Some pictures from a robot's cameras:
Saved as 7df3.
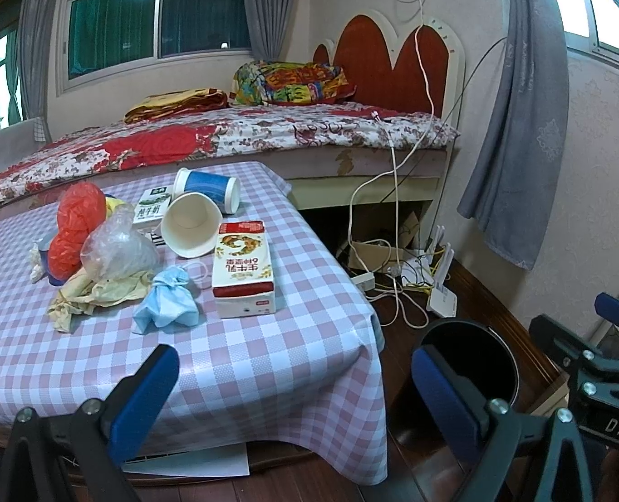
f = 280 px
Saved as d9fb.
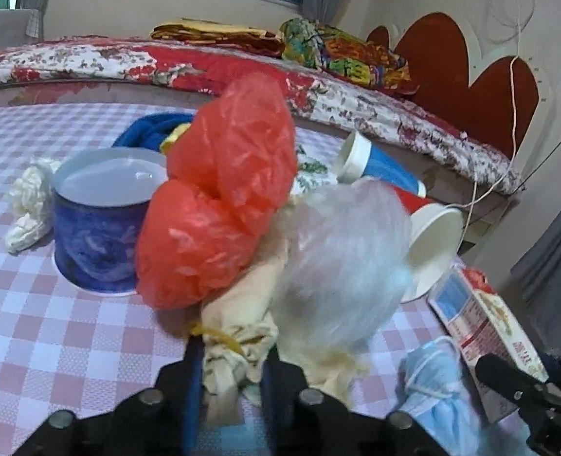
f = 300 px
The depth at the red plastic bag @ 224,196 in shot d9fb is 0.089 m.
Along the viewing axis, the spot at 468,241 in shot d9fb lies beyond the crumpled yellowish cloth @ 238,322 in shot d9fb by 0.778 m.
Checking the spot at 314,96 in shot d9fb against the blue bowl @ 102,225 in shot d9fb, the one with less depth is the blue bowl @ 102,225 in shot d9fb.
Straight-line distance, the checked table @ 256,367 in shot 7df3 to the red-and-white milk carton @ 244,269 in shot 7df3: 0.080 m.
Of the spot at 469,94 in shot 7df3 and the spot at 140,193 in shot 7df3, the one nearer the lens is the spot at 140,193 in shot 7df3.
